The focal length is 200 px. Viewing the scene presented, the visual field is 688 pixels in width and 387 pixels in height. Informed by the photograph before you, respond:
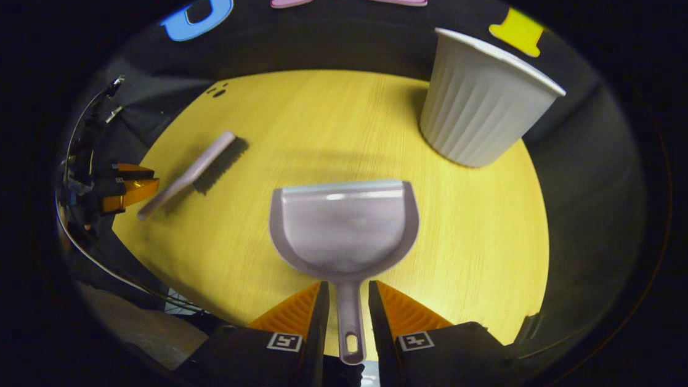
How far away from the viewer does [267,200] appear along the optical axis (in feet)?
0.99

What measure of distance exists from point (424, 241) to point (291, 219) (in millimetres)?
194

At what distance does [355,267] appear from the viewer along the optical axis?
0.798 feet

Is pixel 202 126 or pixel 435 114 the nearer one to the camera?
pixel 435 114

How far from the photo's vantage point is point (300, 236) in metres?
0.27

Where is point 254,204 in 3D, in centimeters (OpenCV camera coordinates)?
(-14.7, 2.0, 29.9)

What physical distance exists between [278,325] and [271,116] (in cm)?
45.5

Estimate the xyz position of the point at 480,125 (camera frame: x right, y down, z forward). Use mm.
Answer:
(187, -109, 208)

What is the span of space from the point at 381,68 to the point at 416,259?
0.57 m

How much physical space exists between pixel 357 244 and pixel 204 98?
0.80 metres

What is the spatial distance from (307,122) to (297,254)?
0.30m

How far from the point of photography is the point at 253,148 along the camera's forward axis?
14.25 inches

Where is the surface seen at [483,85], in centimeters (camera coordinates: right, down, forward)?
(16.6, -15.1, 15.7)

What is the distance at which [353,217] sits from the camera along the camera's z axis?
0.27 metres

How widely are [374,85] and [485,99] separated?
357 millimetres

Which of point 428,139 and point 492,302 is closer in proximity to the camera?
point 492,302

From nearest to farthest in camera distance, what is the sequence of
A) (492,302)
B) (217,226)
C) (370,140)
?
(492,302) → (217,226) → (370,140)

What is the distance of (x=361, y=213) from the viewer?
27.2 centimetres

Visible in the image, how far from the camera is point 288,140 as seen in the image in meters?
0.36

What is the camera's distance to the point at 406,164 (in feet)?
1.06

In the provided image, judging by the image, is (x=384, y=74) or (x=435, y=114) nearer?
(x=435, y=114)

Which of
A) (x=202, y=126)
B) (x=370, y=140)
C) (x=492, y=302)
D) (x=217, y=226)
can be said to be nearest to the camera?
(x=492, y=302)

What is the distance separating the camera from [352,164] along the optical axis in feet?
1.07
